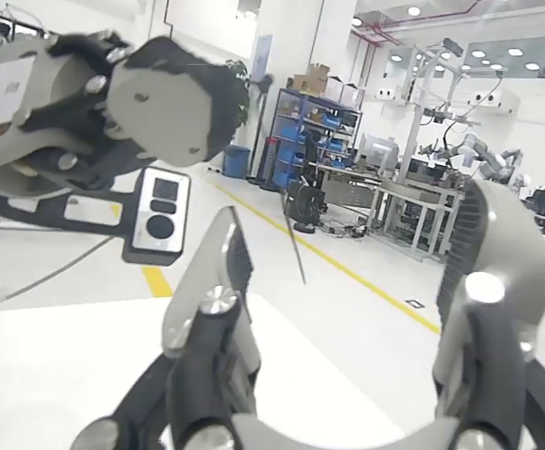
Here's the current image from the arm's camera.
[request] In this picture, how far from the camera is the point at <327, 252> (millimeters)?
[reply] 3403 millimeters, roughly.
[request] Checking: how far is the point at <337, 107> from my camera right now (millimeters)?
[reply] I'd say 4854 millimeters.
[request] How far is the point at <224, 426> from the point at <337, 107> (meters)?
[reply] I'd say 5.164 meters.
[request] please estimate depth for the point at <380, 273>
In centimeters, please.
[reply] The point at <380, 273> sits about 315.2 centimeters away.
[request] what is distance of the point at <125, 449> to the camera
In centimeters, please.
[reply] That's 7.1 centimeters.
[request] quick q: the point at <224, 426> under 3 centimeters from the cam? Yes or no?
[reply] no
